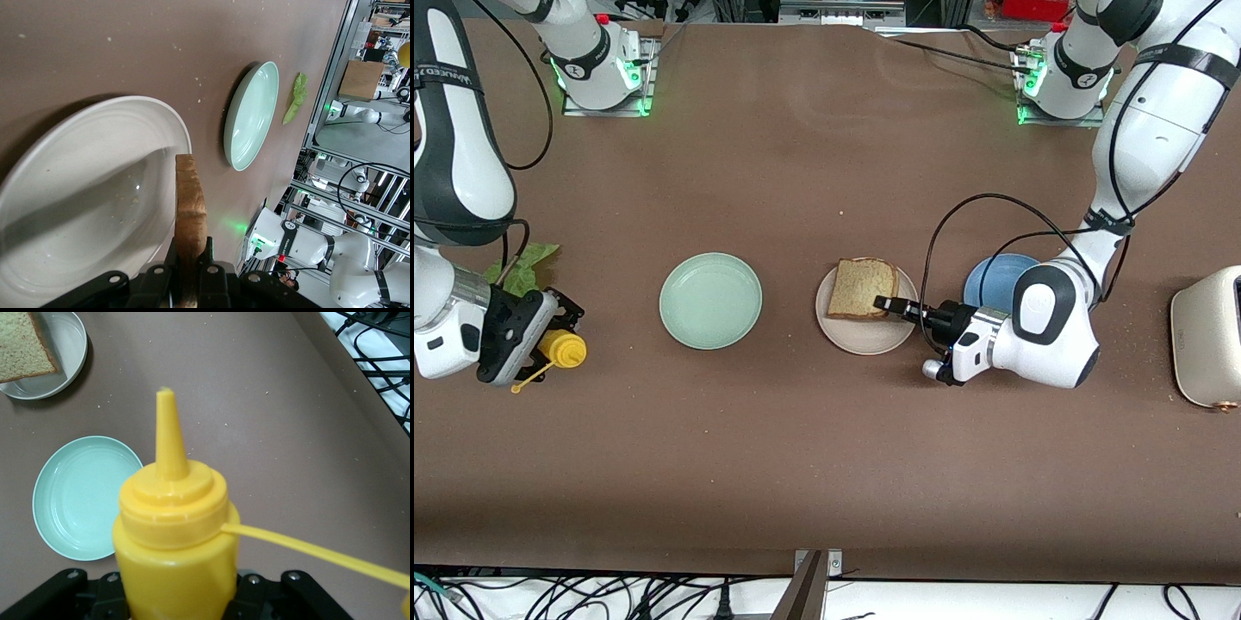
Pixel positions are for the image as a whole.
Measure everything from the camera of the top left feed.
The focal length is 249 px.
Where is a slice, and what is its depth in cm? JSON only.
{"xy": [190, 205], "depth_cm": 15.6}
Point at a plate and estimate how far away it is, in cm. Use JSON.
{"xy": [77, 186], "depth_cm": 18.7}
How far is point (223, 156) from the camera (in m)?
0.447
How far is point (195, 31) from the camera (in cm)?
26.0
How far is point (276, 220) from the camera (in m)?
0.906
